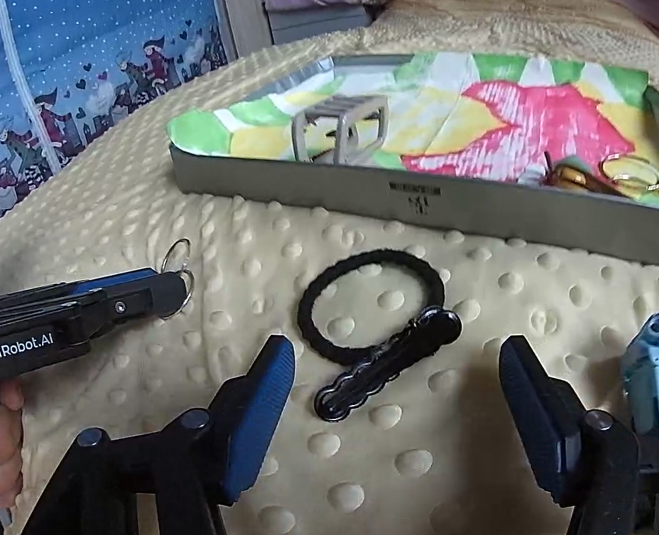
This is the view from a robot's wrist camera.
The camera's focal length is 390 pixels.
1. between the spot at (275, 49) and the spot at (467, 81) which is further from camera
spot at (275, 49)
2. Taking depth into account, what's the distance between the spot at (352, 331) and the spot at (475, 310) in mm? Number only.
46
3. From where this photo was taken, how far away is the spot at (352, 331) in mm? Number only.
143
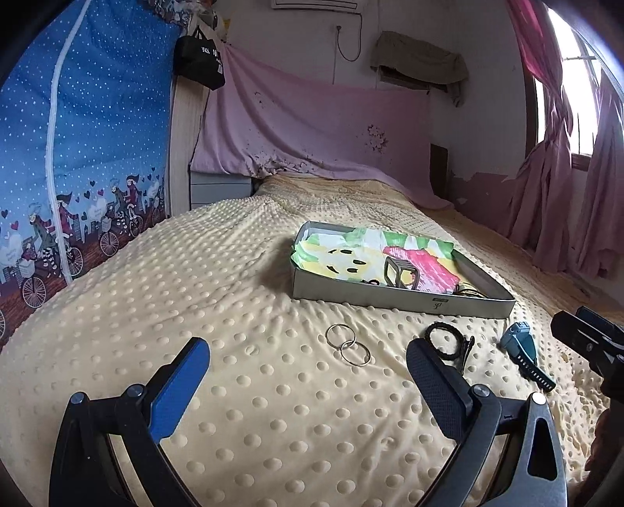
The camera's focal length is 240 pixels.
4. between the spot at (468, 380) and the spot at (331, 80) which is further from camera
spot at (331, 80)
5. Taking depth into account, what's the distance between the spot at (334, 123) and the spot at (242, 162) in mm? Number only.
749
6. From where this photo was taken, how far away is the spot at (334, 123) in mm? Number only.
1481
